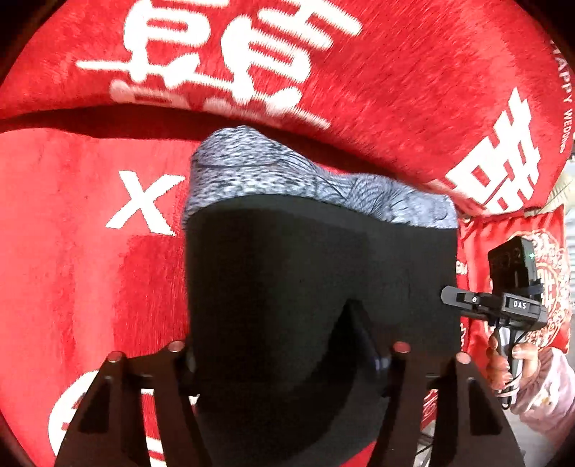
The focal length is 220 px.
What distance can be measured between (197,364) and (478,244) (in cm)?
55.6

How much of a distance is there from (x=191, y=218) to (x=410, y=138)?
0.666 ft

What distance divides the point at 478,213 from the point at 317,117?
455 mm

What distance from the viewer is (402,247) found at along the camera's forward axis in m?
0.146

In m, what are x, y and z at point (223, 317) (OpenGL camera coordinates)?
(-0.026, -0.029, -0.083)

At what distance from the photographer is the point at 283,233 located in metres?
0.098

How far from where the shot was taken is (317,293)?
100 millimetres

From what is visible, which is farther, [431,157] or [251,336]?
[431,157]

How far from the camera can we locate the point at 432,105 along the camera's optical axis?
0.460 feet

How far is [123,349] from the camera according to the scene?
0.381 ft

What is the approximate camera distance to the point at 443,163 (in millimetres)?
207

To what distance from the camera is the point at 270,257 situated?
0.093m

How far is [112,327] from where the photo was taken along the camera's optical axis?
0.118m

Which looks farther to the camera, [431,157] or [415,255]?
[431,157]

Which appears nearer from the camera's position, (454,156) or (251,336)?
(251,336)

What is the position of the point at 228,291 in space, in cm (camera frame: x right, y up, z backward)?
(-2.4, -1.9, -8.6)

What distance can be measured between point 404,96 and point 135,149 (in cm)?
23.5

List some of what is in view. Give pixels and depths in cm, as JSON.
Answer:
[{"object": "black pants", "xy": [316, 273], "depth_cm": 10.3}]
